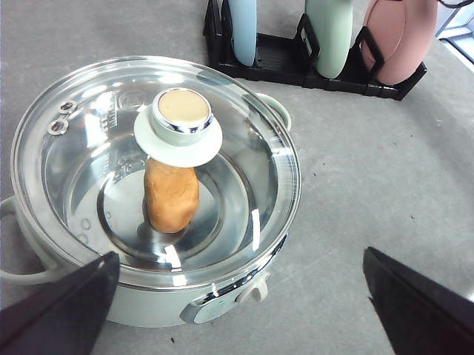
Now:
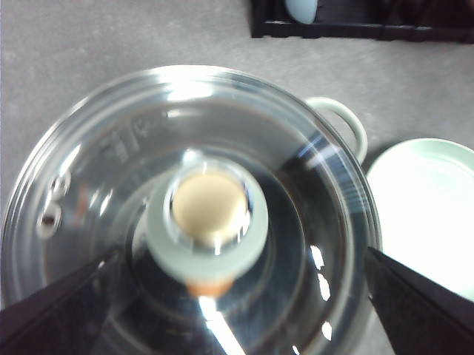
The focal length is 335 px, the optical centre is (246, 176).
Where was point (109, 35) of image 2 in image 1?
[92, 59]
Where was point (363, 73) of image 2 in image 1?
[292, 107]
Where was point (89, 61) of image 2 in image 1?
hidden
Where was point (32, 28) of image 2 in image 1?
[26, 47]
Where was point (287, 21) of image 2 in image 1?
[235, 65]
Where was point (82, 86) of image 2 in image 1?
hidden
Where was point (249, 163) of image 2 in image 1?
hidden
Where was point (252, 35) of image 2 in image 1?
hidden
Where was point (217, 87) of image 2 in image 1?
[185, 75]
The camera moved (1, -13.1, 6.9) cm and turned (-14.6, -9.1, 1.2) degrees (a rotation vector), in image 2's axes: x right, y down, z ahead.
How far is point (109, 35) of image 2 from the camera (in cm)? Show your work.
Same point in image 1: (92, 59)
Lens distortion: small
Corrected for the turn = (92, 59) rotated by (14.6, 9.1, -1.2) degrees = (134, -34)
Disparity in y = -34 − 35 = -69 px
Pixels from centre = -34 − 176 = -210 px
Depth = (focal length × move down − pixels from centre × move ahead) / disparity = (335 × (-13.1) − (-210) × 6.9) / (-69) = (-4388.5 − (-1449)) / (-69) = -2939.5 / (-69) = 42.6 cm
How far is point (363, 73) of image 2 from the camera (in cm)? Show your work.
Same point in image 1: (292, 107)
Lens distortion: small
Corrected for the turn = (292, 107) rotated by (14.6, 9.1, -1.2) degrees = (353, 4)
Disparity in y = 4 − 73 = -69 px
Pixels from centre = 4 − 176 = -172 px
Depth = (focal length × move down − pixels from centre × move ahead) / disparity = (335 × (-13.1) − (-172) × 6.9) / (-69) = (-4388.5 − (-1186.8)) / (-69) = -3201.7 / (-69) = 46.4 cm
